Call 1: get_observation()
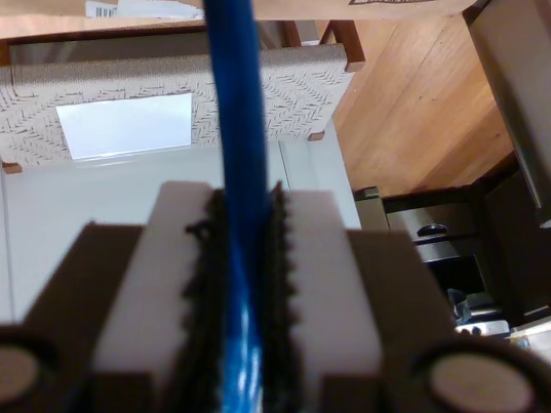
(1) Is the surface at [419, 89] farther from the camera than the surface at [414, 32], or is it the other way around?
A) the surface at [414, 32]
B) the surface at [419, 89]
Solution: B) the surface at [419, 89]
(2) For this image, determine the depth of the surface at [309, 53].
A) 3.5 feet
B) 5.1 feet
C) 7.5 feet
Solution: B) 5.1 feet
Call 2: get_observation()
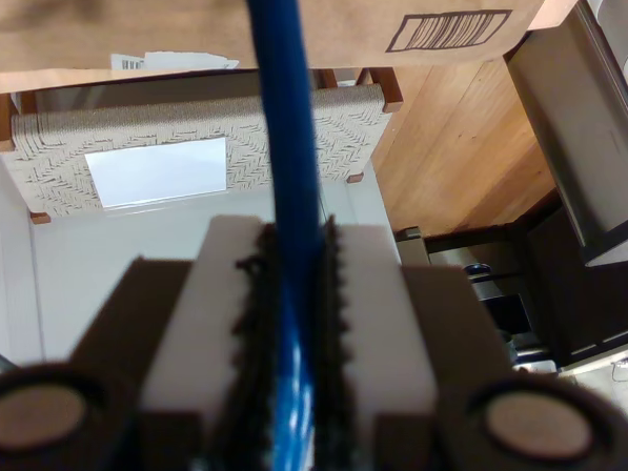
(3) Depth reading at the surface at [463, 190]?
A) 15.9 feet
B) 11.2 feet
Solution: B) 11.2 feet
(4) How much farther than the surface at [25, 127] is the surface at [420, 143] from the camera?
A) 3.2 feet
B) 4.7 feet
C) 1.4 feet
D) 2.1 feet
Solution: B) 4.7 feet
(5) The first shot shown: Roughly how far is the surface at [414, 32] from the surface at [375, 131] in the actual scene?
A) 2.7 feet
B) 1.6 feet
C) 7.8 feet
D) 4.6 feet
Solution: A) 2.7 feet
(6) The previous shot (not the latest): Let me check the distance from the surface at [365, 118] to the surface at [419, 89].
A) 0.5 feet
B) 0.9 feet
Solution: B) 0.9 feet
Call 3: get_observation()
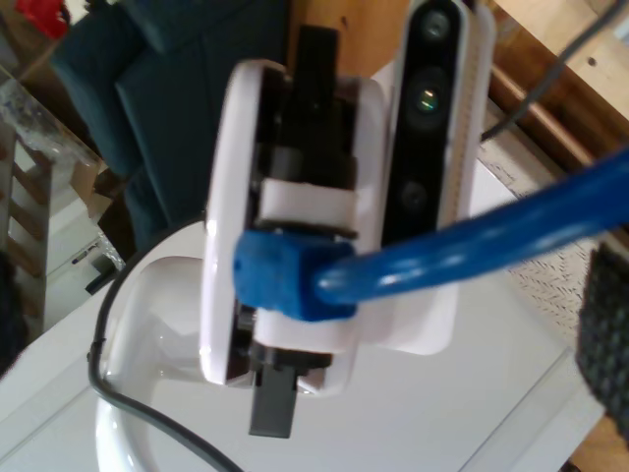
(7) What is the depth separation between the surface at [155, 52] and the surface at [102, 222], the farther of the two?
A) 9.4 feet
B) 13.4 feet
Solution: A) 9.4 feet
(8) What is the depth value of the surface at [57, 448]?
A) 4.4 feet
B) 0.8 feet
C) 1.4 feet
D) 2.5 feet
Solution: A) 4.4 feet
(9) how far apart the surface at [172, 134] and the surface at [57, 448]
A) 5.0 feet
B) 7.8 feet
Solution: A) 5.0 feet
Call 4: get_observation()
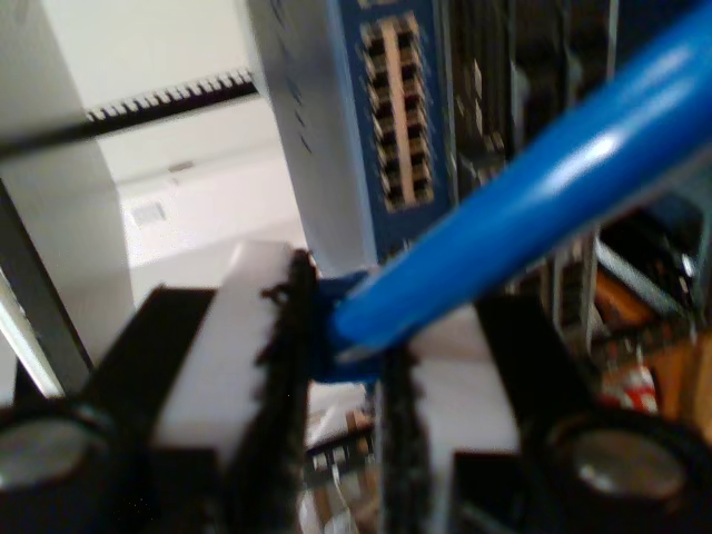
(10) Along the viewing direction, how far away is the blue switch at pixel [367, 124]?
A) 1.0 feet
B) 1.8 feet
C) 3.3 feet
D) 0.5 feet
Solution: A) 1.0 feet
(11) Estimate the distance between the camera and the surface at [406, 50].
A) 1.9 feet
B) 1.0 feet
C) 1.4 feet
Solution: B) 1.0 feet
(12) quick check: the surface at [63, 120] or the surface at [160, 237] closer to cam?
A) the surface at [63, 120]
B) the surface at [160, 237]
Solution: A) the surface at [63, 120]
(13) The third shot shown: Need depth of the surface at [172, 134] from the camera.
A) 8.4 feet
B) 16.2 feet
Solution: A) 8.4 feet
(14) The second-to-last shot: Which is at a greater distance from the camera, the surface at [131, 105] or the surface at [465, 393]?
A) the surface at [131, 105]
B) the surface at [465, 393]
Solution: A) the surface at [131, 105]
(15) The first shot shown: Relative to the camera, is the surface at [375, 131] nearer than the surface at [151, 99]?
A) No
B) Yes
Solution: A) No
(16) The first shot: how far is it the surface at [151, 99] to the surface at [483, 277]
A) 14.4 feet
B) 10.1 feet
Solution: B) 10.1 feet
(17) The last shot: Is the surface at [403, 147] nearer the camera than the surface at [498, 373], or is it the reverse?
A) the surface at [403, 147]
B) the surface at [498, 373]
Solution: B) the surface at [498, 373]
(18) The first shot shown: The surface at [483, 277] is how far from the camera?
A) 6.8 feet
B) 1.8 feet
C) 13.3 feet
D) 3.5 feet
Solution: C) 13.3 feet
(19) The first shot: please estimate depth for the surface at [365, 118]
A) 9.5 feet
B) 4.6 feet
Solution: A) 9.5 feet
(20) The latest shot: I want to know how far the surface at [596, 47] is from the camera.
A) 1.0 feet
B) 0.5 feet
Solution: A) 1.0 feet
